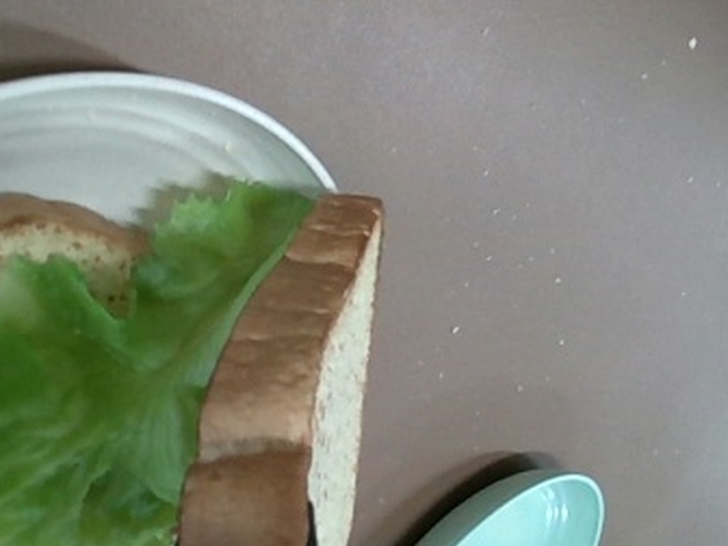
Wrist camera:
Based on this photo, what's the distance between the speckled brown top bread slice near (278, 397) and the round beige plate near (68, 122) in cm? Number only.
9.8
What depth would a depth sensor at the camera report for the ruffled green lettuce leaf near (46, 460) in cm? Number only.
20.1
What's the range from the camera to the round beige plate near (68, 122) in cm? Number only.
19.7
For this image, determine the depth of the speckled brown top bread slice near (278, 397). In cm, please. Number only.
14.3
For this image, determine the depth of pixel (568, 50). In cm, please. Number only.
34.2
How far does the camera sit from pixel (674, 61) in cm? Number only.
40.1
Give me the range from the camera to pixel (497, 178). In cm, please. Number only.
34.8
